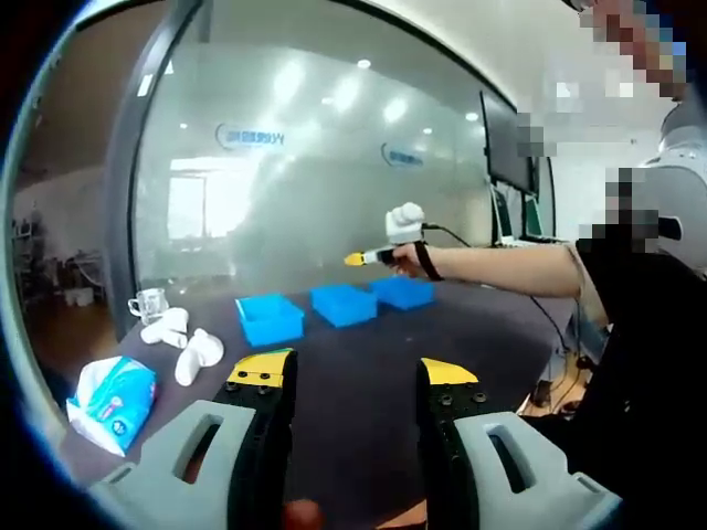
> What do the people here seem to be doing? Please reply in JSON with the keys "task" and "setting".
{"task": "using hand-held grippers at a table, perhaps to pick up and sort items", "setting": "room with a glass wall"}
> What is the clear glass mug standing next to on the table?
White shoe-like objects.
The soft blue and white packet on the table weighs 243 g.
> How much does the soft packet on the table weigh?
The soft packet weighs 243 g.
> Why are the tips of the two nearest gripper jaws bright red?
They're yellow, not red.
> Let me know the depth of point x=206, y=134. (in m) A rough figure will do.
0.55
